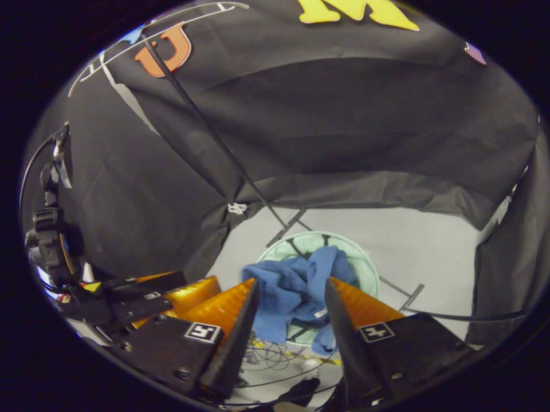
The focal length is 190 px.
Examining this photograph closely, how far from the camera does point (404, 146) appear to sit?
0.481 meters

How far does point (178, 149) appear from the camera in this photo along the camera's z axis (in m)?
0.808

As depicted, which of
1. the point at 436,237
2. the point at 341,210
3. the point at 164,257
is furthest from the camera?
the point at 164,257

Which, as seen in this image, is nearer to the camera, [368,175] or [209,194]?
[368,175]

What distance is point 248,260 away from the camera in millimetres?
979

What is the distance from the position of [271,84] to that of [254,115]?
0.137m

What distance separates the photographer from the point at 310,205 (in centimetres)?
86.0

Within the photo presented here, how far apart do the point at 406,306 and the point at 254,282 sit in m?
0.640

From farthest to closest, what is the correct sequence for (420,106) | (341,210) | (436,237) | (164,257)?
(164,257), (341,210), (436,237), (420,106)

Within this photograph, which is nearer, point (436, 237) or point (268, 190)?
point (436, 237)

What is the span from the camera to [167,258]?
1003 millimetres

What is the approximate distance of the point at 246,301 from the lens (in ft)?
0.351

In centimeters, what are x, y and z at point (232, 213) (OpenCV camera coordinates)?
(-27.6, 5.2, 117.1)

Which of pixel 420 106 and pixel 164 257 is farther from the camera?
pixel 164 257

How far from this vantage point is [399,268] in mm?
518

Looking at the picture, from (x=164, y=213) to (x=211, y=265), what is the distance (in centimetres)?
52.3

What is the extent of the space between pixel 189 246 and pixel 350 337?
1248 millimetres

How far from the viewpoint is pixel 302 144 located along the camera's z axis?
603mm

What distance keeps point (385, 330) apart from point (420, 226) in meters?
0.696

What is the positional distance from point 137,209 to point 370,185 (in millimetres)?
1161

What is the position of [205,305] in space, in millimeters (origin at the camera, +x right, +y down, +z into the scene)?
(-47, 73, 96)

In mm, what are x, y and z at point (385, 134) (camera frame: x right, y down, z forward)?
(354, -271, 473)

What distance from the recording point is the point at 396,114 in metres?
0.395
